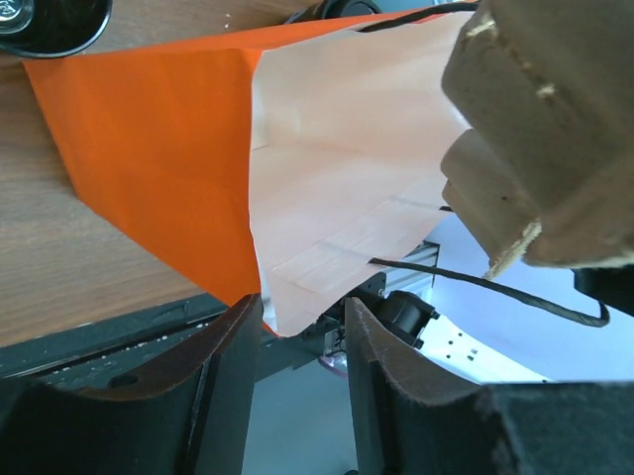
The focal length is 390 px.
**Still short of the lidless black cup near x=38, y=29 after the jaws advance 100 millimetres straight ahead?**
Yes

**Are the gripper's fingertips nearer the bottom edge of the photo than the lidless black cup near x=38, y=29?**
Yes

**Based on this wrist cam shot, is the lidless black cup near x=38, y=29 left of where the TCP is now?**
Yes

